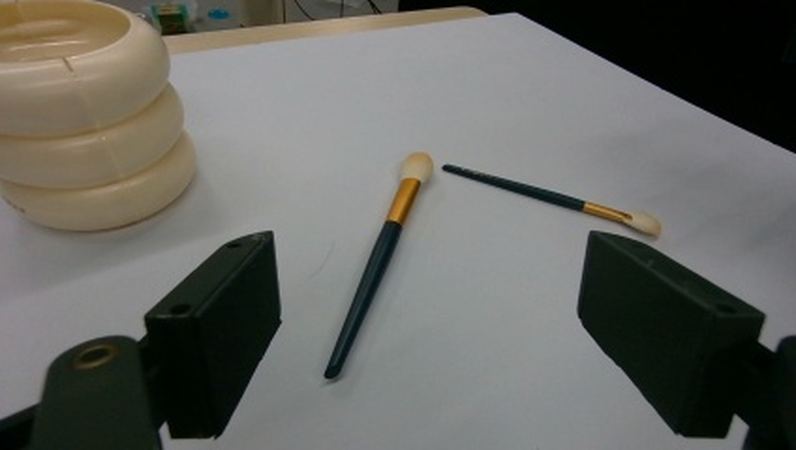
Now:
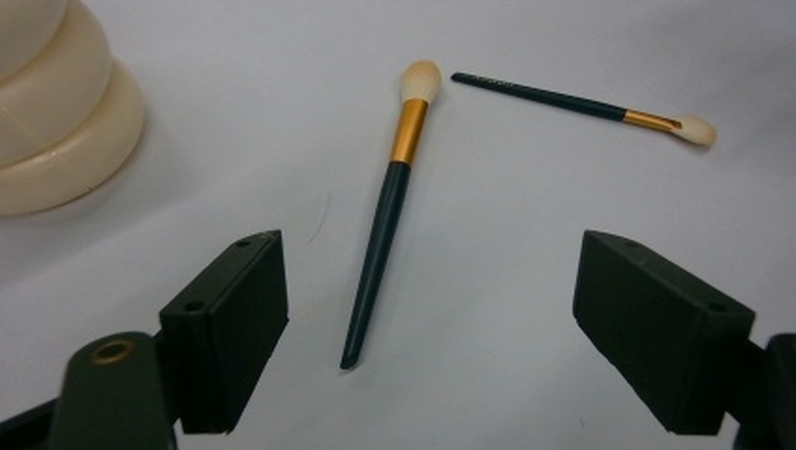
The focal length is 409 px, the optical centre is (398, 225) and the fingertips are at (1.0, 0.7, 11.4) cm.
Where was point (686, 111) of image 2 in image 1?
[636, 208]
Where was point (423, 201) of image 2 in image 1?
[409, 255]
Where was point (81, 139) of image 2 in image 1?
[147, 178]
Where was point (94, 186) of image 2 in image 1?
[144, 217]
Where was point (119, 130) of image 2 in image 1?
[173, 177]
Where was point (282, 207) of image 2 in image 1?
[292, 248]
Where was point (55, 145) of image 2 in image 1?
[128, 178]
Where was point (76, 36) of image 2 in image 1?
[164, 107]
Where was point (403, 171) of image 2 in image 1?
[396, 229]
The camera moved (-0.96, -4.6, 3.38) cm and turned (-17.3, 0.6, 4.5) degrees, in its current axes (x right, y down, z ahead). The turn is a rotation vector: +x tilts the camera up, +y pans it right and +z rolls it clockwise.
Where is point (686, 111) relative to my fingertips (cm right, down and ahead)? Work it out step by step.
Match in image 1: (636, 208)
Lens distortion: small
Corrected for the turn = (636, 208) rotated by (17.3, -0.6, -4.5) degrees = (639, 59)
Shift in y = 59 − 111 = -52 px
Pixels from centre = 59 − 225 = -166 px
Depth = (focal length × move down − pixels from centre × move ahead) ÷ shift = (409 × (-4.6) − (-166) × 3.38) ÷ (-52) = (-1881.4 − (-561.08)) ÷ (-52) = -1320.32 ÷ (-52) = 25.4 cm
Right of the camera ≈ 18.1 cm
Down from the camera ≈ -7.2 cm
Offset = (right, down, depth) − fingertips = (18.1, -7.2, 25.4) − (1.0, 0.7, 11.4) = (17.1, -7.9, 14.0) cm
Between the fingers? no
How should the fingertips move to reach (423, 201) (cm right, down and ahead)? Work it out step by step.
Match in image 1: (409, 255)
Lens distortion: small
Corrected for the turn = (409, 255) rotated by (17.3, -0.6, -4.5) degrees = (402, 129)
Shift in y = 129 − 201 = -72 px
Pixels from centre = 129 − 225 = -96 px
Depth = (focal length × move down − pixels from centre × move ahead) ÷ shift = (409 × (-4.6) − (-96) × 3.38) ÷ (-72) = (-1881.4 − (-324.48)) ÷ (-72) = -1556.92 ÷ (-72) = 21.6 cm
Right of the camera = (x − centre x) × depth ÷ focal length = (423 − 398) × 21.6 ÷ 409 = 1.3 cm
Down from the camera = (y − centre y) × depth ÷ focal length = (201 − 225) × 21.6 ÷ 409 = -1.3 cm
Offset = (right, down, depth) − fingertips = (1.3, -1.3, 21.6) − (1.0, 0.7, 11.4) = (0.3, -2.0, 10.2) cm
Between the fingers? no
